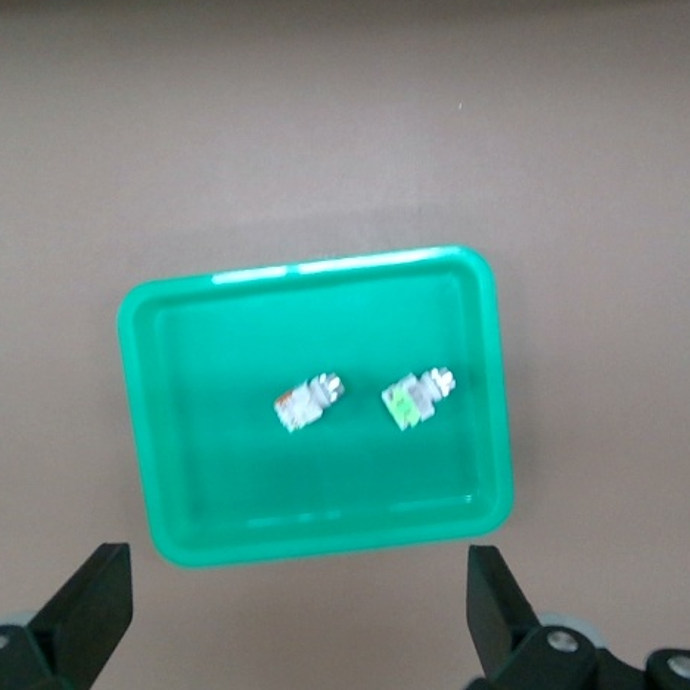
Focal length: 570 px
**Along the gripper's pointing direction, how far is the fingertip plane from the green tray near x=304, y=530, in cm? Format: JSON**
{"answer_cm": 35.9}

